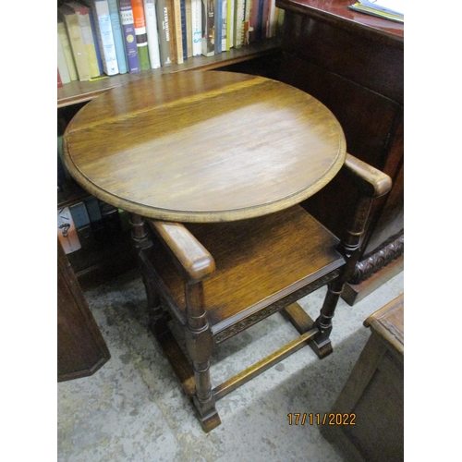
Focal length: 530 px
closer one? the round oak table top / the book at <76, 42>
the round oak table top
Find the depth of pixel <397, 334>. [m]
1.09 metres
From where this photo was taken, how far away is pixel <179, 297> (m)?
1.31 metres
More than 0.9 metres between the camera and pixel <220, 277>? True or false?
true
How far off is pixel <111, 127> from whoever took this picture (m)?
1.30 metres
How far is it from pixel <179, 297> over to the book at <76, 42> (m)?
0.76 metres
